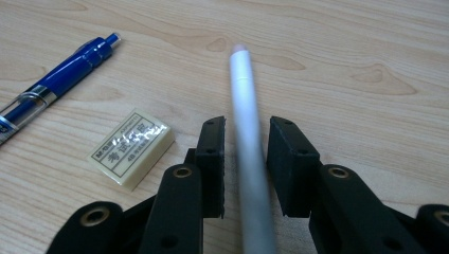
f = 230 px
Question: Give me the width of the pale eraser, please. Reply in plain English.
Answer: The pale eraser is roughly 31 mm across.

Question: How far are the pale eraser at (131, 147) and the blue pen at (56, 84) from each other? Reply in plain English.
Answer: The distance separating the pale eraser and the blue pen is roughly 64 mm.

